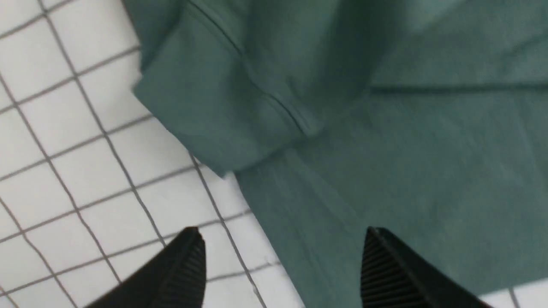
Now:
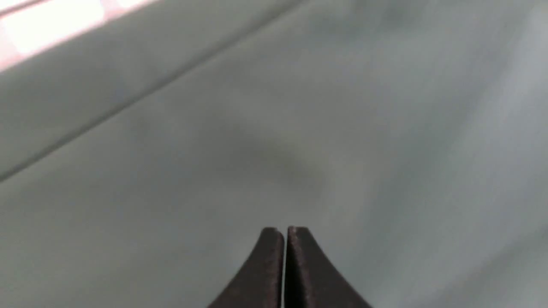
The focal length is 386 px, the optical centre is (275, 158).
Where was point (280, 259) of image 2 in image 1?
on the gripper
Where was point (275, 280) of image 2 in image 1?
on the gripper
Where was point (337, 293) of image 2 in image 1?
on the gripper
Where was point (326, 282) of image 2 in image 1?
on the gripper
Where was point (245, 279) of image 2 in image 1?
on the gripper
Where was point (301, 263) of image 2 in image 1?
on the gripper
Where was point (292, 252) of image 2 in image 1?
on the gripper
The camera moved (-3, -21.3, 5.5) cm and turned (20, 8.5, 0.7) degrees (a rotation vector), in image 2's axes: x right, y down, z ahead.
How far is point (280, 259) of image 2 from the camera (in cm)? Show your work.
Match in image 1: it moves with the camera, so can't triangulate
Depth by eye: about 9.4 cm
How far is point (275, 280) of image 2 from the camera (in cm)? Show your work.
Match in image 1: it moves with the camera, so can't triangulate
Depth by eye: about 8.4 cm
